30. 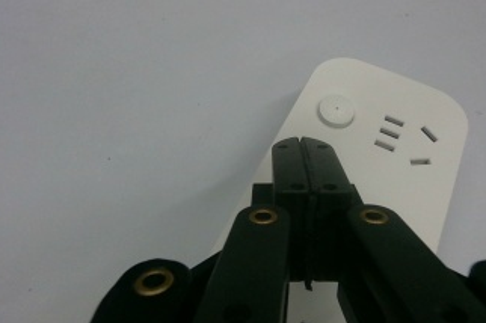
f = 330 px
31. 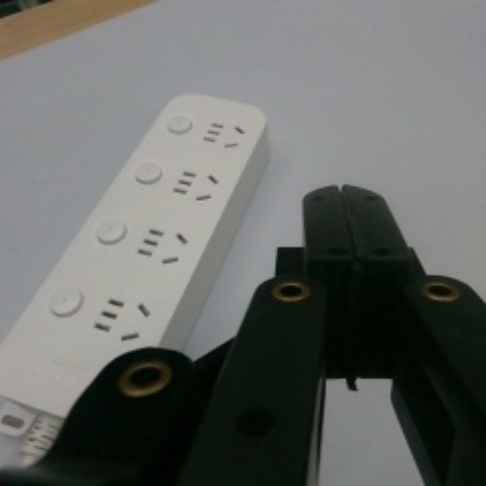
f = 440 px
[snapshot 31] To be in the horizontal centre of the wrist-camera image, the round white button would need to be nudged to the right.
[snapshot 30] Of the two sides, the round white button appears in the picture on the right.
